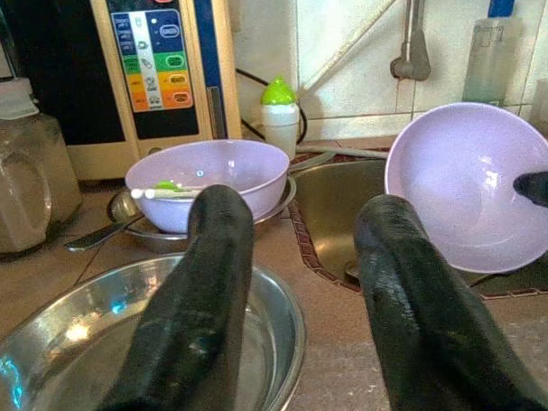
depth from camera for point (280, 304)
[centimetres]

I'd estimate 21cm.

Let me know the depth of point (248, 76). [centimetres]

Somewhere near 56cm.

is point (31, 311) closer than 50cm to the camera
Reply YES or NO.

YES

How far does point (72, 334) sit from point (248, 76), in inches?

They're about 17in apart.

